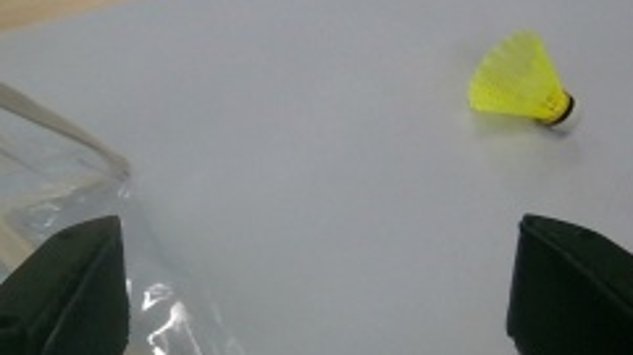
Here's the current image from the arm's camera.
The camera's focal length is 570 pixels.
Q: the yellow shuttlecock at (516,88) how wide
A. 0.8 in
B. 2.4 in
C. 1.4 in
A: B.
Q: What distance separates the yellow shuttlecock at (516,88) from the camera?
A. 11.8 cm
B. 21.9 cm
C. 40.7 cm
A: C.
